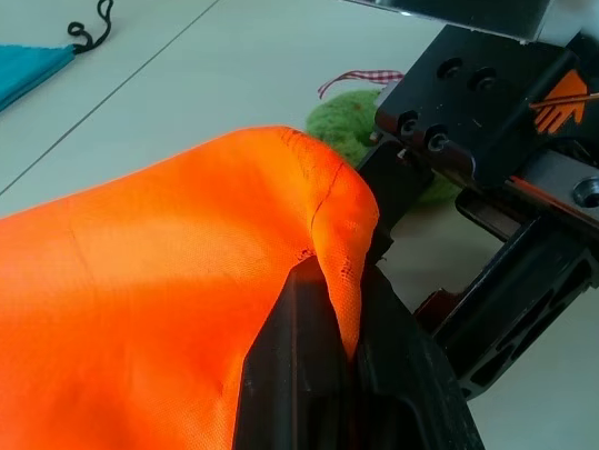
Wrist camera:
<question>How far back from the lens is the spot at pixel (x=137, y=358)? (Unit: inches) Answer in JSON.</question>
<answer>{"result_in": 4.3}</answer>
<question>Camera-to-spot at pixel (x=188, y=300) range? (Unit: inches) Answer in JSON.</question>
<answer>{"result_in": 4.4}</answer>
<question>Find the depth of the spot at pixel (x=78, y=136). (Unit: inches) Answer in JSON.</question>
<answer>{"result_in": 11.2}</answer>
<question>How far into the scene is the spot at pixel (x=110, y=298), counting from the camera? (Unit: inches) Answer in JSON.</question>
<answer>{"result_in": 4.8}</answer>
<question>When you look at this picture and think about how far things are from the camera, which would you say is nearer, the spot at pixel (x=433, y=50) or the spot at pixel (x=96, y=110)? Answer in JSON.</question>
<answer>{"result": "spot at pixel (x=433, y=50)"}</answer>
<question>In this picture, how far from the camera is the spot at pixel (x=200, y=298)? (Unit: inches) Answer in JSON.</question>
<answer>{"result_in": 4.4}</answer>
